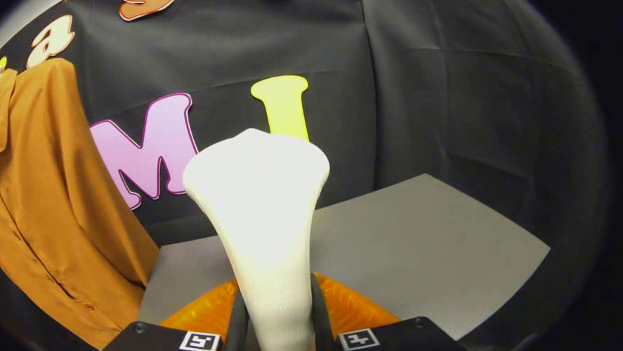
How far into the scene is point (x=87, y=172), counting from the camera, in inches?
It's 6.5in away.
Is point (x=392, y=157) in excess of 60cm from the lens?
Yes
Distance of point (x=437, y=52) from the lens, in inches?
The depth is 21.5in.
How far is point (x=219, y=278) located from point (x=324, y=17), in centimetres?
Estimated: 86.5cm.
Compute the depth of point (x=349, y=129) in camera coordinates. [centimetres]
About 80.9cm.
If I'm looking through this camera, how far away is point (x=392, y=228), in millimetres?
That's 282mm.
